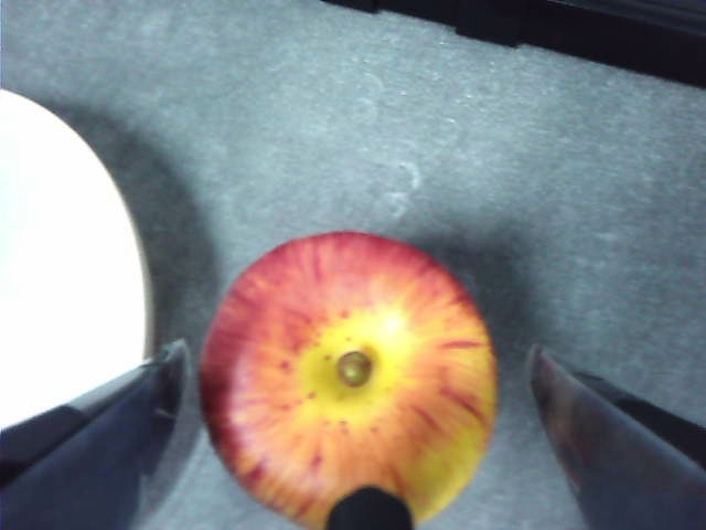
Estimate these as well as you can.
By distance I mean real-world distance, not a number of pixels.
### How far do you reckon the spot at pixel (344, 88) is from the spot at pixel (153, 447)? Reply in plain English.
I'd say 5.6 in.

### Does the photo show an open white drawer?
No.

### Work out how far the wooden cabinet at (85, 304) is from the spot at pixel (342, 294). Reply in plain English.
This image doesn't seem to have a wooden cabinet in it.

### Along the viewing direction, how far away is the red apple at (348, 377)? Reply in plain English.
Depth: 4.0 in.

